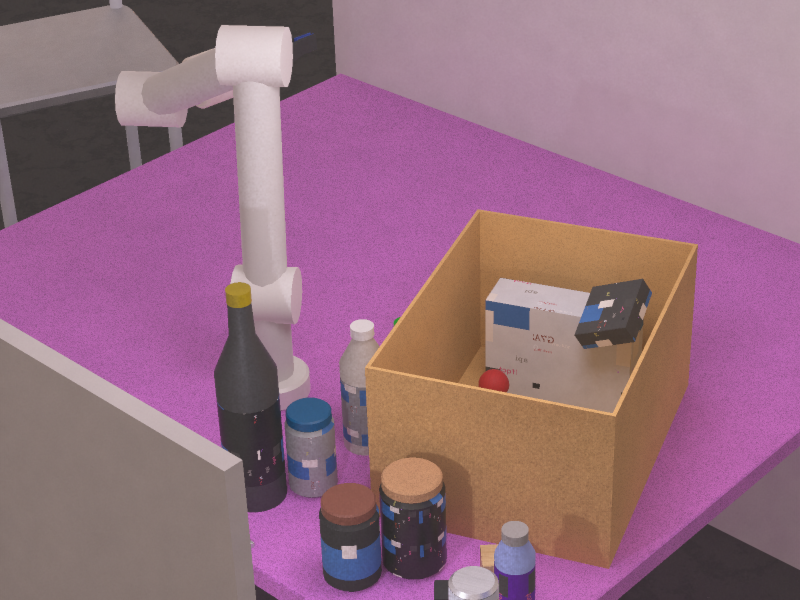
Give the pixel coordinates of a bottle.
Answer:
(515,563)

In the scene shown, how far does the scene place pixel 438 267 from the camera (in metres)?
2.204

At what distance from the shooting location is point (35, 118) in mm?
4544

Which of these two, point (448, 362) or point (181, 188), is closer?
point (448, 362)

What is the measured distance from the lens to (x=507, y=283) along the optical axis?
2298mm

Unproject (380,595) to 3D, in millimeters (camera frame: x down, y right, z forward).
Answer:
(342, -23, 2008)

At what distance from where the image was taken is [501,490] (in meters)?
2.035

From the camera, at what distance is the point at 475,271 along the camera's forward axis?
2.353m

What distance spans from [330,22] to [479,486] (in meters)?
3.171

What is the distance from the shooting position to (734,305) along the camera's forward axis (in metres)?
2.516

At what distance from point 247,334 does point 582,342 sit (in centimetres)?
43.9

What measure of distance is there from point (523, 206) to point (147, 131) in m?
1.894

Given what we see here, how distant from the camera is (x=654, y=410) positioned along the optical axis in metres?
2.140

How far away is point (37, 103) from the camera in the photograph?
3.567 m

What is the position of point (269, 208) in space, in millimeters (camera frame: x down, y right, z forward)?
(-116, -166, 2202)

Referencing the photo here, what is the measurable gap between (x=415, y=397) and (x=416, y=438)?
59 mm

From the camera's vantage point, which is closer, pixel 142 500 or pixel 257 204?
pixel 142 500

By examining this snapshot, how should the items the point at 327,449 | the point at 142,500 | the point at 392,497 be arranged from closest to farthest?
the point at 142,500 < the point at 392,497 < the point at 327,449
